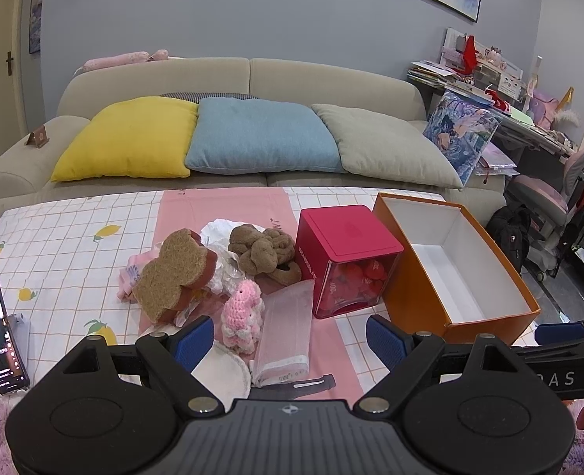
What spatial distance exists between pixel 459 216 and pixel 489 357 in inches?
22.14

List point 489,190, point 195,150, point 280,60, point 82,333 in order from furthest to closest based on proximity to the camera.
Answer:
point 280,60 > point 489,190 > point 195,150 > point 82,333

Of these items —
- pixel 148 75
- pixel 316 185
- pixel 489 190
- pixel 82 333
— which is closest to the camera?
pixel 82 333

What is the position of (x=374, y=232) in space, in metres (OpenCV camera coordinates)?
(0.119, -0.008, 0.408)

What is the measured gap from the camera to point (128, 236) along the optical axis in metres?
0.51

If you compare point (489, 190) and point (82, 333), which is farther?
point (489, 190)

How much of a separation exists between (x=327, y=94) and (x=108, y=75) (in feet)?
3.55

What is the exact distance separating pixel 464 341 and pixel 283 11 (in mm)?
1564

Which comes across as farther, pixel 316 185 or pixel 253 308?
pixel 316 185

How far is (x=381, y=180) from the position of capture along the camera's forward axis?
82.0 centimetres

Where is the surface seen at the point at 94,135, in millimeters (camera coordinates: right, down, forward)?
(-561, -298, 653)

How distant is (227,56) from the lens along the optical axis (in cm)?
125.4

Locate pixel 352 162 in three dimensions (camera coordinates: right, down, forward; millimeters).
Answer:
(164, -204, 760)

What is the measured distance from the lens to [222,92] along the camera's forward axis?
46.68 inches

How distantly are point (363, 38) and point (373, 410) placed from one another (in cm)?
174.2

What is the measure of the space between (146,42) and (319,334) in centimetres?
154.9

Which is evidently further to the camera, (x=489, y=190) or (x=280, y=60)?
(x=280, y=60)

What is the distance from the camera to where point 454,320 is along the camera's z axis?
1.451 feet

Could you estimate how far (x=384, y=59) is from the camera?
1.40m

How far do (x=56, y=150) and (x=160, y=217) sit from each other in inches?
26.18

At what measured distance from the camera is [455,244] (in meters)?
0.56

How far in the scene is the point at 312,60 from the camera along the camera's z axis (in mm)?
1351

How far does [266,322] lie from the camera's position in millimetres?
367
